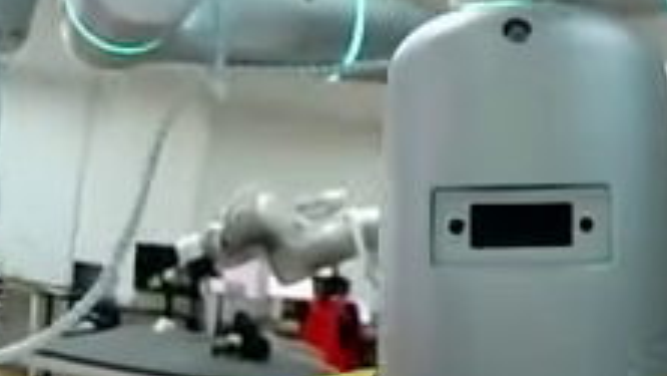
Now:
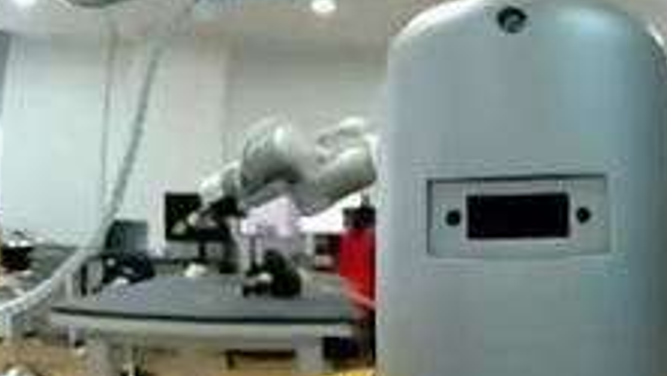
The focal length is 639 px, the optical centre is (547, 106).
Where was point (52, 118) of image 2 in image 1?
[32, 158]
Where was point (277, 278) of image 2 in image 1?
[247, 340]
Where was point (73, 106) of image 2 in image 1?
[54, 148]
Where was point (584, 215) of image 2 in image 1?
moved
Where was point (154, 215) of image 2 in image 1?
[122, 262]
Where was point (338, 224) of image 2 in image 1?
[308, 291]
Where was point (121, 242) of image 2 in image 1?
[86, 286]
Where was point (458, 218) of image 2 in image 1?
moved
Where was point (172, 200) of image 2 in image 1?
[143, 249]
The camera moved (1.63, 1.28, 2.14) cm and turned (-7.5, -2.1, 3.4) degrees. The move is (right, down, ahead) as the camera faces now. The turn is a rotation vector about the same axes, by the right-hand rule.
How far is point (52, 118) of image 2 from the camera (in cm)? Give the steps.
Match in image 1: (32, 158)
Lens distortion: too large to triangulate
Depth by eye ≈ 394.6 cm
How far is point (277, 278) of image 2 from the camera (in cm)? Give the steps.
Match in image 1: (247, 340)
Lens distortion: too large to triangulate
Depth by eye ≈ 159.7 cm
